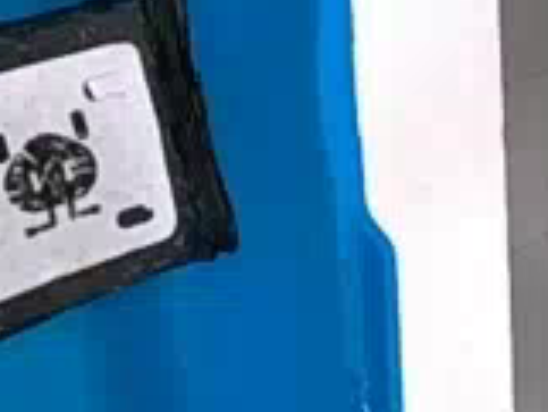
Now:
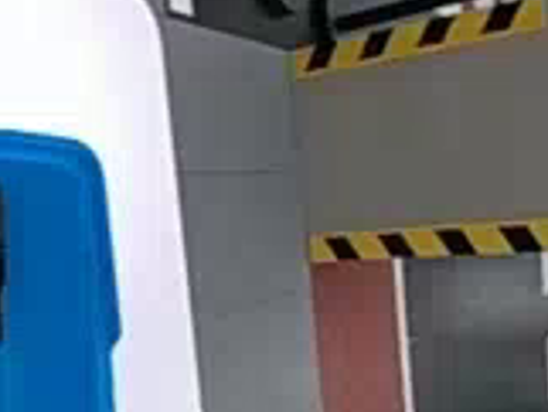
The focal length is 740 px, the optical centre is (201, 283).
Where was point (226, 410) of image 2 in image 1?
hidden
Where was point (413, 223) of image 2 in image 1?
out of view
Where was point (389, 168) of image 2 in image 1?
out of view
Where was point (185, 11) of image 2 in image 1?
out of view
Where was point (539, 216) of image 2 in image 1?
out of view
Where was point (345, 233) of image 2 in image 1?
out of view
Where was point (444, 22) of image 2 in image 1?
out of view
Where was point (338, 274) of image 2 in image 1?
out of view
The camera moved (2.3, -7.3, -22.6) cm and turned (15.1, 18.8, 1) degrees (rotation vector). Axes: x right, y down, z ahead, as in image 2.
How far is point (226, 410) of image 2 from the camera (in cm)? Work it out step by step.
Same point in image 1: hidden, so can't triangulate
Depth by eye ≈ 208.2 cm
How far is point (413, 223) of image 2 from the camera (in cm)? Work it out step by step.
Same point in image 1: out of view, so can't triangulate
Depth by eye ≈ 231.0 cm
